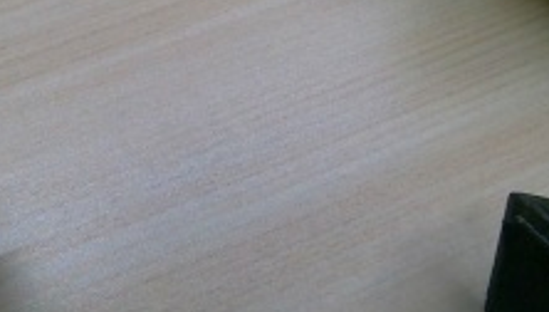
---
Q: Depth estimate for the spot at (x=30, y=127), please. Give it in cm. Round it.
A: 11 cm.
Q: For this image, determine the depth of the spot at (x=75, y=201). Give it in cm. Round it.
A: 10 cm.
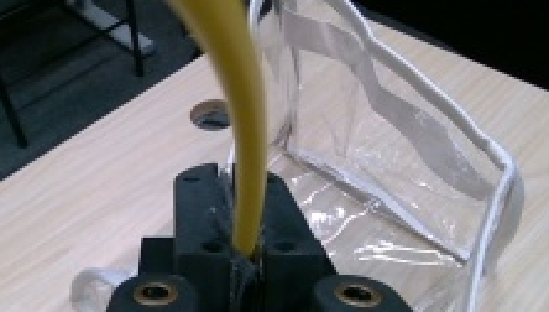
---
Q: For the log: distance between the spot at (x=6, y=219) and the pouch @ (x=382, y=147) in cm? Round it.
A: 33 cm.
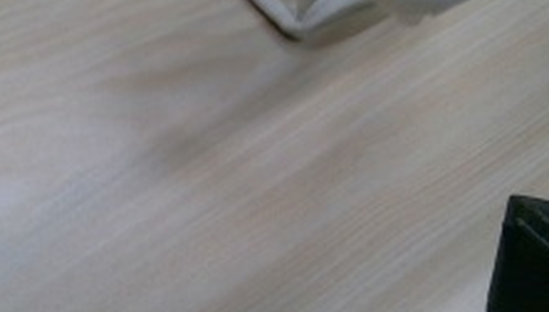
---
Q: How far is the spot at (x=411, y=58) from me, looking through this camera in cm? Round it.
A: 26 cm.
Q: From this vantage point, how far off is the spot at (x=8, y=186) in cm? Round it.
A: 17 cm.
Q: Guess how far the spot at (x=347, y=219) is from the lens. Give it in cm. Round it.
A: 21 cm.
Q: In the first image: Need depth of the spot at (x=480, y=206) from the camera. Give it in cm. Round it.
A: 11 cm.
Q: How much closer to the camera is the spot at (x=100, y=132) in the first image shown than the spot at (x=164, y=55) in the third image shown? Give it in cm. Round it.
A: 11 cm.
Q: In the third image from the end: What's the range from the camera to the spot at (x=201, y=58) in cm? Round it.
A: 12 cm.
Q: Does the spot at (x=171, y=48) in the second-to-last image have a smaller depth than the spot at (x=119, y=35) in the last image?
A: Nope.
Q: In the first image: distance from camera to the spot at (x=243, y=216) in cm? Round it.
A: 11 cm.
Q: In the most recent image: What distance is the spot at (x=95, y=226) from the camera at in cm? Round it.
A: 18 cm.
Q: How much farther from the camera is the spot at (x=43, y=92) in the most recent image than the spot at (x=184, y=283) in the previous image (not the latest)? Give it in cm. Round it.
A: 12 cm.
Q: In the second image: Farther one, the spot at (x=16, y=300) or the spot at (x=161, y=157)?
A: The spot at (x=161, y=157).
